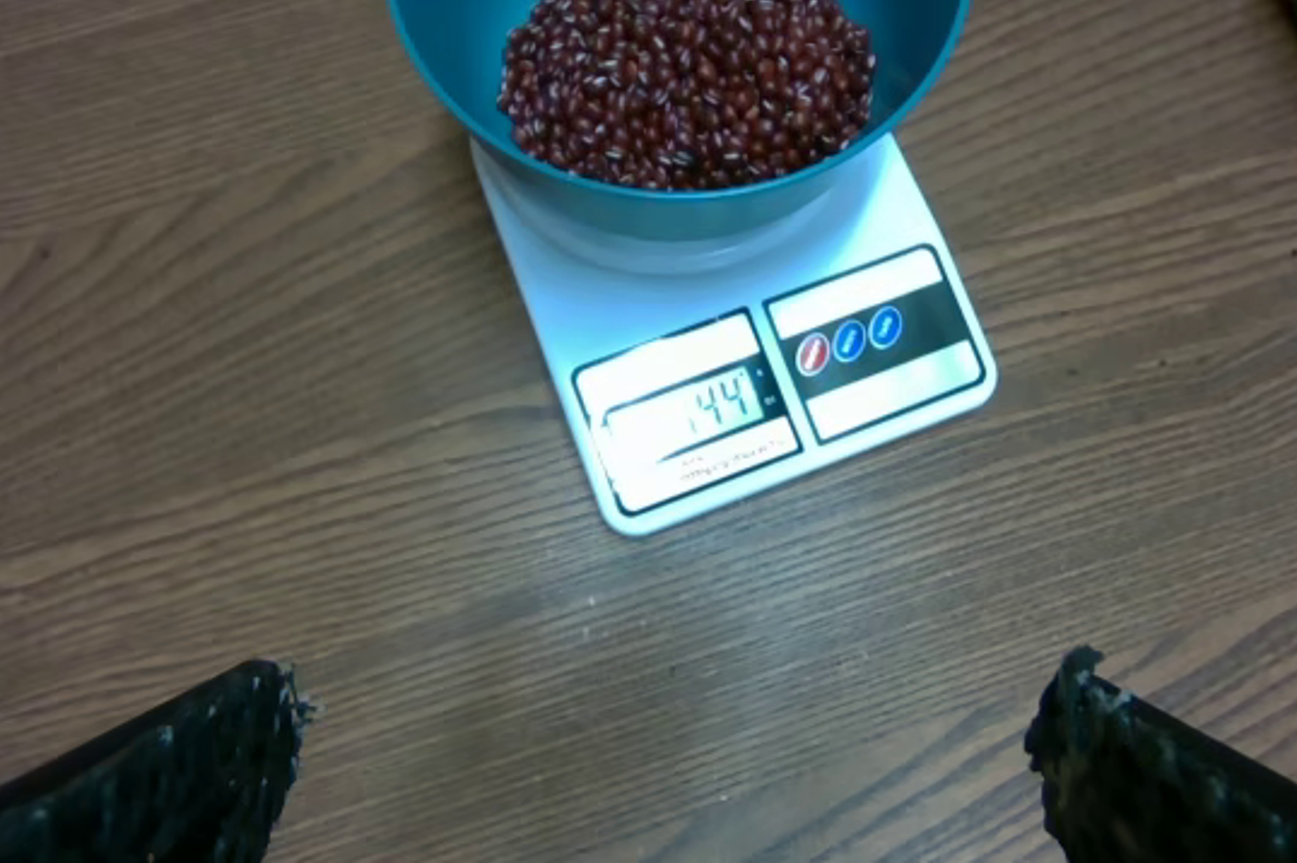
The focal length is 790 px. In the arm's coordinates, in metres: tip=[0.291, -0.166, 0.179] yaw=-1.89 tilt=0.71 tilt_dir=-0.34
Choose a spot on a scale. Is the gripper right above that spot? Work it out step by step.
Scale: at (753, 353)
Going straight down, the gripper lands at: (662, 660)
Offset right in the image ~ 0.029 m
Offset up in the image ~ 0.106 m
Image right, in the arm's axes = (cos(yaw), sin(yaw)) = (cos(-1.89), sin(-1.89)) = (-0.314, -0.949)
Image up, in the arm's axes = (-sin(yaw), cos(yaw)) = (0.949, -0.314)
Move = offset right * image right + offset up * image up = 0.029 * (-0.314, -0.949) + 0.106 * (0.949, -0.314) = (0.091, -0.061) m
Target = tip + move = (0.291, -0.166) + (0.091, -0.061) = (0.382, -0.227) m
Distance to move = sqrt(0.091**2 + (-0.061)**2) = 0.110 m
Lined up (within 0.02 m)? 0.110 >= 0.02, so no
